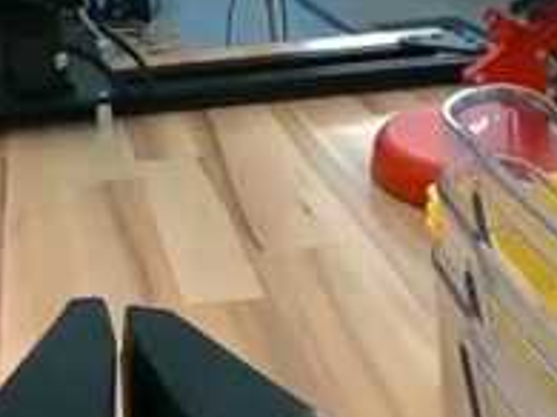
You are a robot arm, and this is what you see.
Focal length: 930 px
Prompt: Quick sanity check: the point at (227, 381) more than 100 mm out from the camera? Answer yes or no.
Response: No.

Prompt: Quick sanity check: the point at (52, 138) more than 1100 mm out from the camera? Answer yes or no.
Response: No.

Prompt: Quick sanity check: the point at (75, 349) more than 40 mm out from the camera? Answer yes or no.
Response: Yes.

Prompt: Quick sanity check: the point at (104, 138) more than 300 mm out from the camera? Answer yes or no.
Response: Yes.

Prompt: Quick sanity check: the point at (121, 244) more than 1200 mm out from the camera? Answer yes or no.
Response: No.

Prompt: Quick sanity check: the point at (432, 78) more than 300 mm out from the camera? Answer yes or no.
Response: Yes.

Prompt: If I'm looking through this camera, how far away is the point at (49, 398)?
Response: About 77 mm.

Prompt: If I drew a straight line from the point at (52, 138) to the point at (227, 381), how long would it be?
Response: Estimated: 640 mm.

